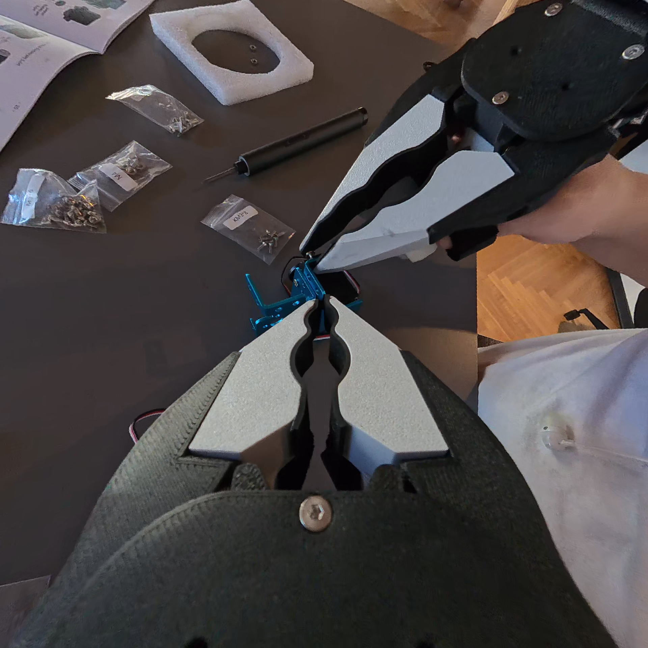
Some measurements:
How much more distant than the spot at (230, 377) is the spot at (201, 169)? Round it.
6 inches
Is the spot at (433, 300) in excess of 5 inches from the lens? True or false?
true
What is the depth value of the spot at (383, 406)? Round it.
3 inches
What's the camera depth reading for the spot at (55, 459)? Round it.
6 inches
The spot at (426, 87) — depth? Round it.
6 inches
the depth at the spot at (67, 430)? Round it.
6 inches
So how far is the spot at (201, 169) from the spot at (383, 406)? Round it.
10 inches
